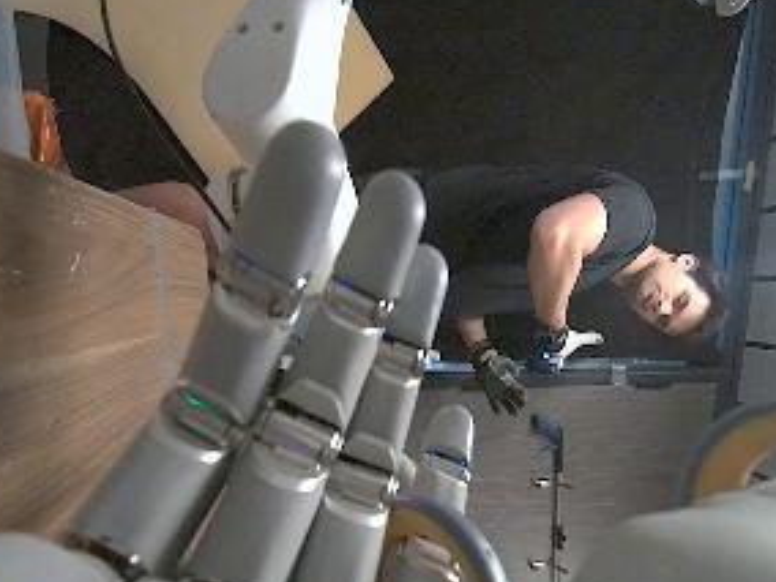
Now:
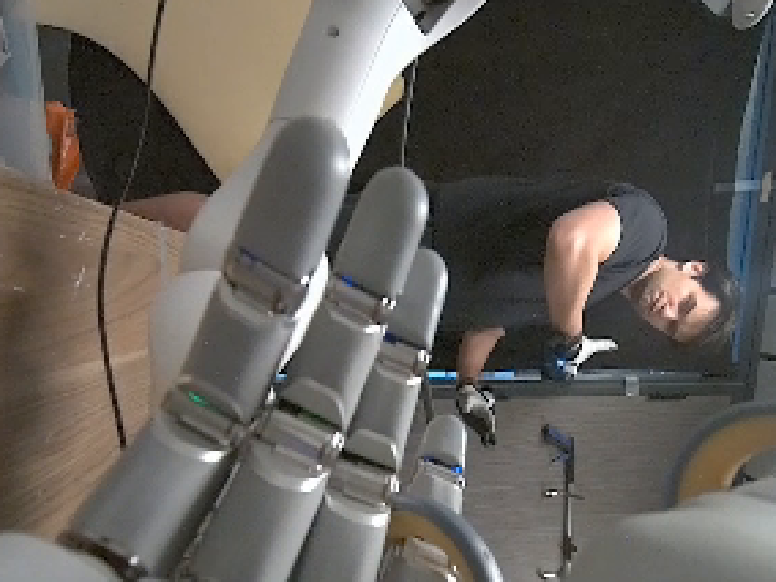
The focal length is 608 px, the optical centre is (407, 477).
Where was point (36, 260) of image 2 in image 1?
[33, 243]
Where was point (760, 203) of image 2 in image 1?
[744, 192]
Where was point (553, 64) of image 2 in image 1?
[538, 52]
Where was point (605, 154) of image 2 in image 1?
[591, 143]
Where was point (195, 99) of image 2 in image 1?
[177, 88]
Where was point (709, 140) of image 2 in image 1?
[693, 129]
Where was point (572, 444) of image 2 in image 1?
[561, 433]
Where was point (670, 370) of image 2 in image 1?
[655, 359]
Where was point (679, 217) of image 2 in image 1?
[665, 206]
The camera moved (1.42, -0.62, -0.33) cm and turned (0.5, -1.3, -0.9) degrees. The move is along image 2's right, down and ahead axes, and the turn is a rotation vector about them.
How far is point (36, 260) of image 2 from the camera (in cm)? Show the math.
Same point in image 1: (33, 243)
Lens distortion: small, but non-square pixels can throw off triangulation
Depth ≈ 37.0 cm
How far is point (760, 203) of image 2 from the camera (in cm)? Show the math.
Same point in image 1: (744, 192)
Lens distortion: small, but non-square pixels can throw off triangulation
Depth ≈ 196.6 cm
